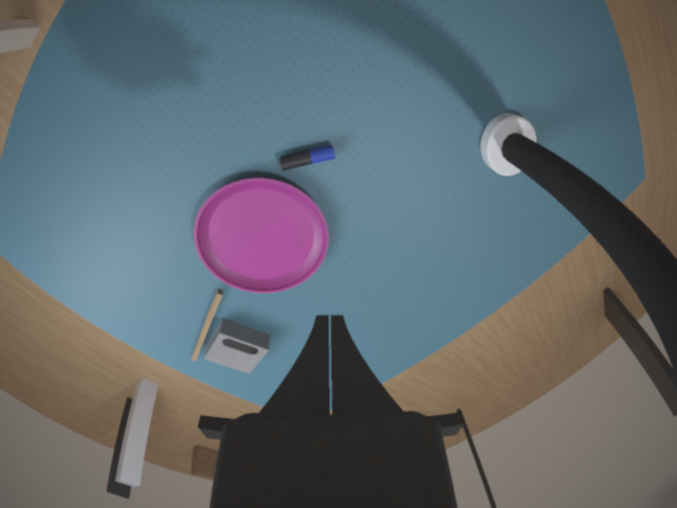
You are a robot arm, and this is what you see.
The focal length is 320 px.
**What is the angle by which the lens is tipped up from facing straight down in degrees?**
37

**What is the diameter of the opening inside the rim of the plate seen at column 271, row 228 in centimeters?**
17.9

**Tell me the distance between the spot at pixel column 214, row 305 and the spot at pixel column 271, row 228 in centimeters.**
17.3

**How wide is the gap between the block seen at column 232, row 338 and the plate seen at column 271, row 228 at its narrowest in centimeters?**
9.0

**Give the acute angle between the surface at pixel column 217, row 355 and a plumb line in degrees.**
90

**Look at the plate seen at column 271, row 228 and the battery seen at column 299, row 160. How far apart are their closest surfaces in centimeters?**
1.3

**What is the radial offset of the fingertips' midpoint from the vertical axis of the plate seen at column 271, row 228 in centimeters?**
13.7

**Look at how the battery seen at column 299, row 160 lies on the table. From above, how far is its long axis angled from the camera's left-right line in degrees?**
10

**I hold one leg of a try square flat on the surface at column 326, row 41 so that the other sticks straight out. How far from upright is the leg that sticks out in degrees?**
0

